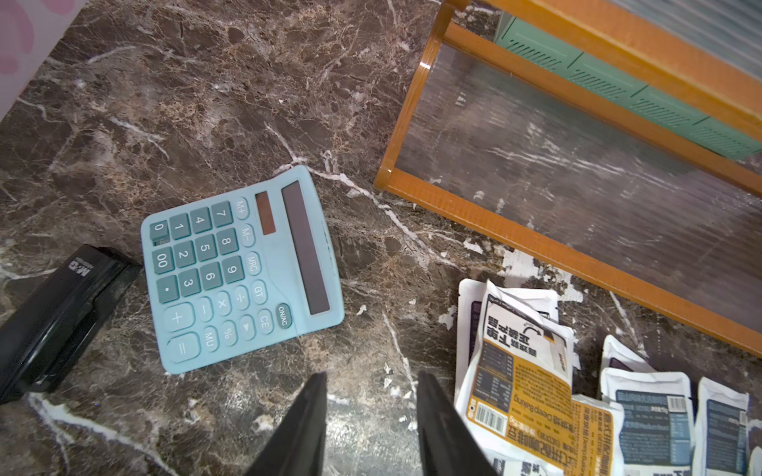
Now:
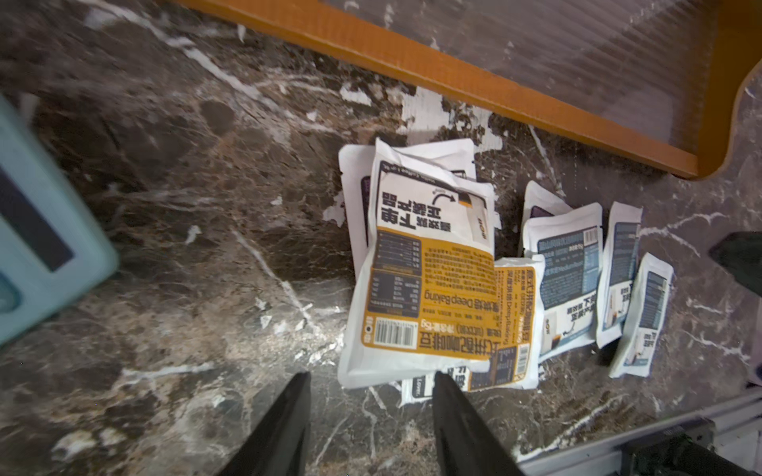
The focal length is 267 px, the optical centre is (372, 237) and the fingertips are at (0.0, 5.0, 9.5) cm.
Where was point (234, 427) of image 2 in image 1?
[347, 458]
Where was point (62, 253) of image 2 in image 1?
[323, 307]
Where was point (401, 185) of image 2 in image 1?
[501, 314]
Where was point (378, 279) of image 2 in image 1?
[482, 374]
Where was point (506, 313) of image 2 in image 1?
[583, 447]
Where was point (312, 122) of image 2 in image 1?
[443, 258]
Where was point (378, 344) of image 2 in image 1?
[477, 422]
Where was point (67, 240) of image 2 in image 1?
[329, 301]
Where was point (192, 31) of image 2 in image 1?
[391, 201]
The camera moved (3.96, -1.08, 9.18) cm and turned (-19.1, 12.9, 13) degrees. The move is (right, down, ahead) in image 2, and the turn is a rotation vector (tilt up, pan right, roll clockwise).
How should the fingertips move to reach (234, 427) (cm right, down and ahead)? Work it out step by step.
Same point in image 1: (347, 458)
Lens distortion: small
Without the rotation = (347, 458) rotated by (19.1, -12.9, -13) degrees = (329, 347)
Disparity in x = 329 − 234 = 95 px
Pixels from centre = 329 − 372 = -43 px
Depth = (focal length × move right − pixels from centre × move ahead) / disparity = (267 × 3.96 − (-43) × 9.18) / 95 = (1057.32 − (-394.74)) / 95 = 1452.06 / 95 = 15.3 cm
Right of the camera ≈ -7.8 cm
Down from the camera ≈ 10.2 cm
Offset = (right, down, depth) − fingertips = (-7.8, 10.2, 15.3) − (0.0, 5.0, 9.5) = (-7.8, 5.2, 5.8) cm
Between the fingers? no
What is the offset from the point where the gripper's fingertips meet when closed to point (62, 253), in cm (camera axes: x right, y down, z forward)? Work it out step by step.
Same point in image 1: (323, 307)
Lens distortion: small
Without the rotation = (323, 307) rotated by (19.1, -12.9, -13) degrees = (268, 235)
Disparity in x = 268 − 62 = 206 px
Pixels from centre = 268 − 372 = -104 px
Depth = (focal length × move right − pixels from centre × move ahead) / disparity = (267 × 3.96 − (-104) × 9.18) / 206 = (1057.32 − (-954.72)) / 206 = 2012.04 / 206 = 9.8 cm
Right of the camera = (x − centre x) × depth / focal length = (62 − 372) × 9.8 / 267 = -11.4 cm
Down from the camera = (y − centre y) × depth / focal length = (253 − 237) × 9.8 / 267 = 0.6 cm
Offset = (right, down, depth) − fingertips = (-11.4, 0.6, 9.8) − (0.0, 5.0, 9.5) = (-11.4, -4.4, 0.3) cm
Between the fingers? no
